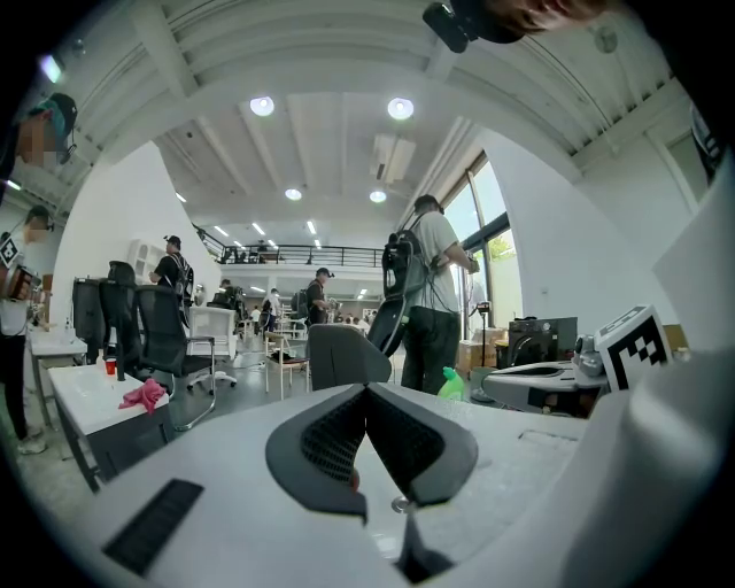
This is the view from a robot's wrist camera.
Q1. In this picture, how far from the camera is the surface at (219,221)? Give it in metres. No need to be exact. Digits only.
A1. 5.37

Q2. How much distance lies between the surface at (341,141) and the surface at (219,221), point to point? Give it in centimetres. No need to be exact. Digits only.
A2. 554

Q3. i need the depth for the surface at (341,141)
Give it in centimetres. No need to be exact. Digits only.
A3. 379

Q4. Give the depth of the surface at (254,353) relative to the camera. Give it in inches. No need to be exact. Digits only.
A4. 125

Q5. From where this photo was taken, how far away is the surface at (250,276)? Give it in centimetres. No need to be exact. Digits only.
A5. 537

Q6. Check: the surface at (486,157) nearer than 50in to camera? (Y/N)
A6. N

